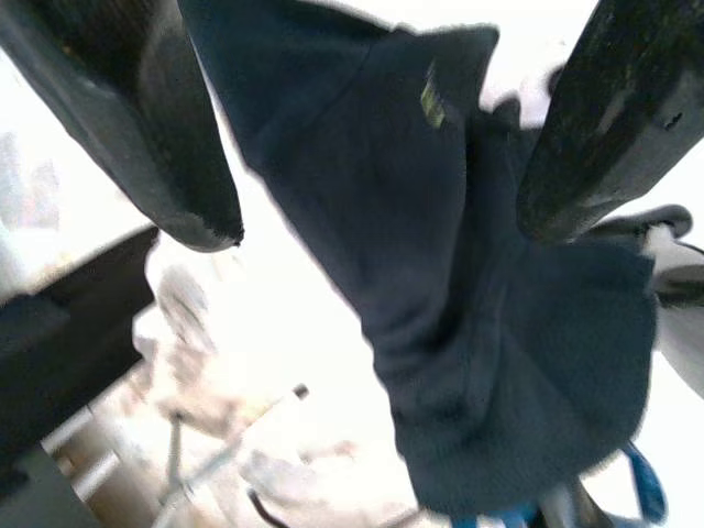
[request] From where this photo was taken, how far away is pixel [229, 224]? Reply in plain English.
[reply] The z-distance from the camera to pixel [229, 224] is 9.4 cm.
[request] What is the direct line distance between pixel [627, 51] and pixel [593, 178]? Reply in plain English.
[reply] Between pixel [627, 51] and pixel [593, 178], the distance is 2.0 cm.
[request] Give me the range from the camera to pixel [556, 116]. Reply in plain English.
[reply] Pixel [556, 116] has a depth from the camera of 7.9 cm.
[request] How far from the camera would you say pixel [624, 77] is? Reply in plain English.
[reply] The camera is separated from pixel [624, 77] by 6.2 cm.
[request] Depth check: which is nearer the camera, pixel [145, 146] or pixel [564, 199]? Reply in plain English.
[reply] Checking pixel [145, 146] against pixel [564, 199], the one with less depth is pixel [145, 146].
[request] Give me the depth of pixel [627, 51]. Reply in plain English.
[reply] Along the camera's viewing axis, pixel [627, 51] is 6.1 cm out.
